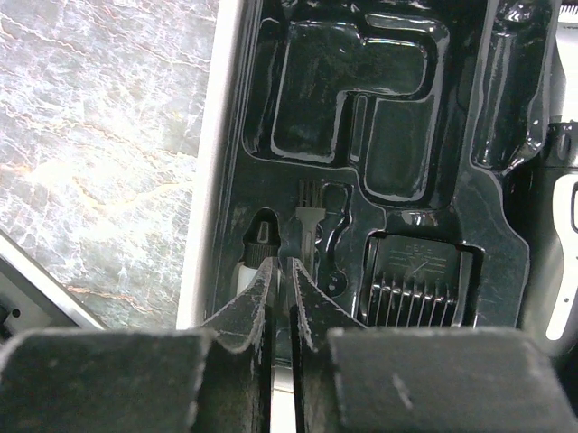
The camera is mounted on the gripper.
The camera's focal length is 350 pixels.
Q: I'd like the distance from the camera to pixel (x=352, y=296). (Unit: inches)
A: 6 inches
Q: How much farther from the camera is pixel (x=22, y=231) than pixel (x=352, y=161) (inches)?
A: 2 inches
Q: Let me check the distance from pixel (x=356, y=318) to pixel (x=352, y=161). (Unit: inches)
A: 5 inches
Q: is pixel (x=414, y=32) further away than 20 inches from cam
True or false?
A: False
